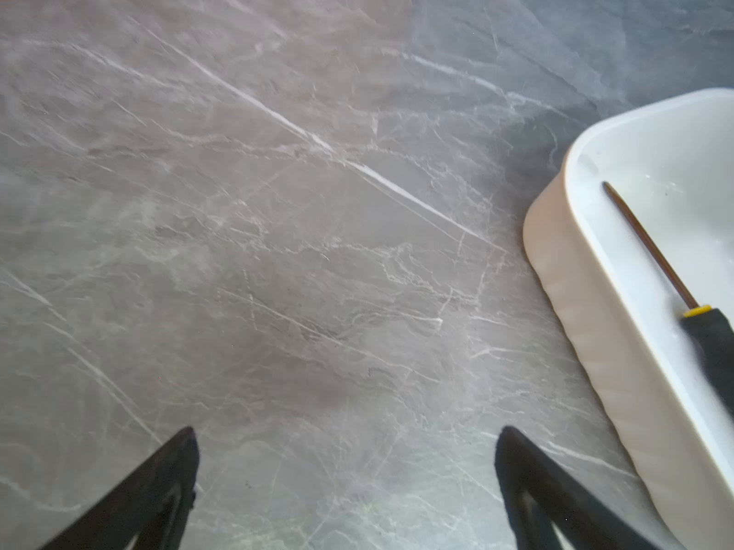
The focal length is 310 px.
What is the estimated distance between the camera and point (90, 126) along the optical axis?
229 millimetres

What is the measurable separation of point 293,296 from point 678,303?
0.884ft

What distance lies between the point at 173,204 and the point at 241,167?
0.178ft

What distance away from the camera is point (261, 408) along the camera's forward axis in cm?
18.4

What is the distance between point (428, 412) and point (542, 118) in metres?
0.241

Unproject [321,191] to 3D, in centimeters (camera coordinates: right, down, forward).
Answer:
(-3.5, -5.9, 22.8)

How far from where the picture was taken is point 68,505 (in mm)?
162

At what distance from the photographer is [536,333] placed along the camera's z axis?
0.211 meters

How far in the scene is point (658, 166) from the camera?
243 mm

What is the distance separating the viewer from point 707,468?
0.141 meters

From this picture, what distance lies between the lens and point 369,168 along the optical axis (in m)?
0.237

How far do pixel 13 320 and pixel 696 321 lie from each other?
1.454 ft

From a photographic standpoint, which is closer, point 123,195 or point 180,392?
point 180,392

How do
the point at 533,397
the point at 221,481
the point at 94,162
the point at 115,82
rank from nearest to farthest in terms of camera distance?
the point at 221,481
the point at 533,397
the point at 94,162
the point at 115,82

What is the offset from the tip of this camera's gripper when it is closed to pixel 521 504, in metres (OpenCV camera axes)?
(0.047, 0.009, -0.007)

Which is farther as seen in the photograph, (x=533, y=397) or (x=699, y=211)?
(x=699, y=211)

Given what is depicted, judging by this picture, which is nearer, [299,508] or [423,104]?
[299,508]

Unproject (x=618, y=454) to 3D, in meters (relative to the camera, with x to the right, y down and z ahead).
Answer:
(0.151, 0.101, 0.194)

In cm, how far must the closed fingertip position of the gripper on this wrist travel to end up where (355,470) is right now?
10.2

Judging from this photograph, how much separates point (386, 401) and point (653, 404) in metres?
0.133

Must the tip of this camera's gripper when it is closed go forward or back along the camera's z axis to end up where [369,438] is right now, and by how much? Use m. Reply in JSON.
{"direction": "forward", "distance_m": 0.090}

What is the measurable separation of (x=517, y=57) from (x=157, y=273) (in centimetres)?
34.1

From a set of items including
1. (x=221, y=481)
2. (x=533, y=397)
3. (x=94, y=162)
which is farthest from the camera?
(x=94, y=162)

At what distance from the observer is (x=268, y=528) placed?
16.8 centimetres

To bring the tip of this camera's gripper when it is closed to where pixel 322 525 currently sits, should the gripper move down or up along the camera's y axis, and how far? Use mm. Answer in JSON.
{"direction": "down", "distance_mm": 79}

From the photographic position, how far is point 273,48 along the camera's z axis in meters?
0.264

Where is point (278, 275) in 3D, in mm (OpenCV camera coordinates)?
(-61, 0, 208)
